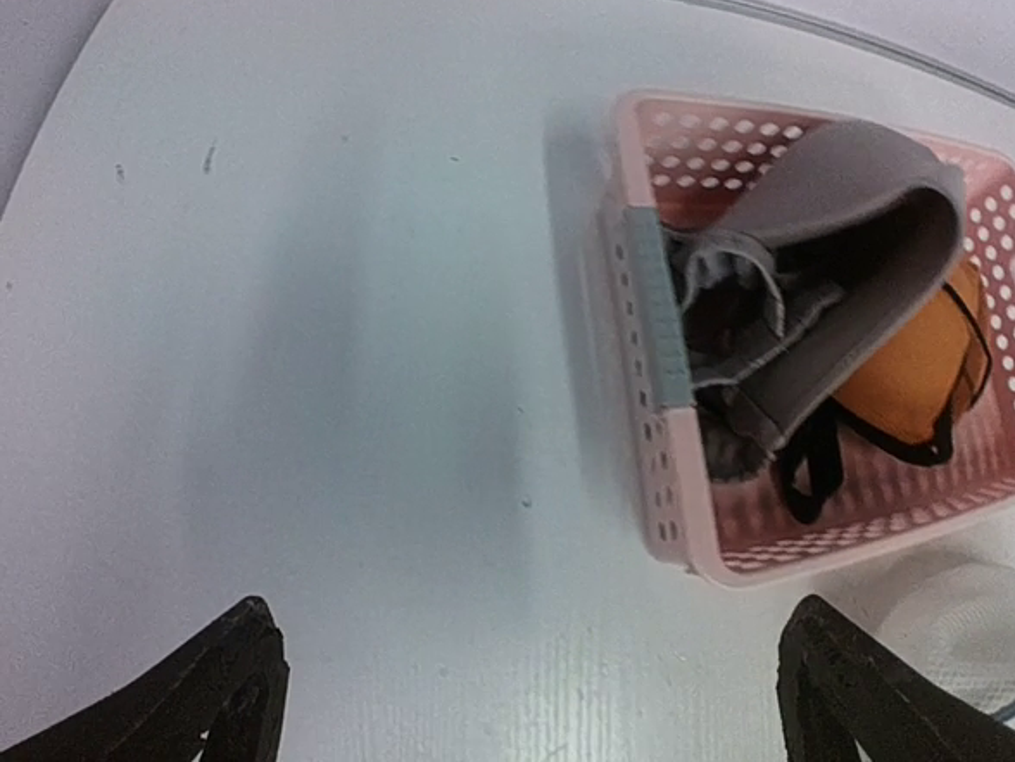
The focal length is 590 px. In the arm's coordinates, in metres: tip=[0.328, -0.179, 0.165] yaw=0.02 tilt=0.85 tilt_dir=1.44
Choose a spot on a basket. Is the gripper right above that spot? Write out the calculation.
Basket: at (687, 156)
Where the gripper would land: (474, 599)
Gap right in the picture: about 0.095 m
Gap up in the picture: about 0.206 m
Picture right, in the arm's axes = (cos(yaw), sin(yaw)) = (cos(0.02), sin(0.02)) = (1.000, 0.020)
Picture up, in the arm's axes = (-sin(yaw), cos(yaw)) = (-0.020, 1.000)
Move = gap right * picture right + gap up * picture up = 0.095 * (1.000, 0.020) + 0.206 * (-0.020, 1.000) = (0.091, 0.208) m
Goal = tip + move = (0.328, -0.179) + (0.091, 0.208) = (0.419, 0.029) m
Distance to move = sqrt(0.091^2 + 0.208^2) = 0.227 m
Lined up (within 0.02 m)? 0.227 >= 0.02, so no
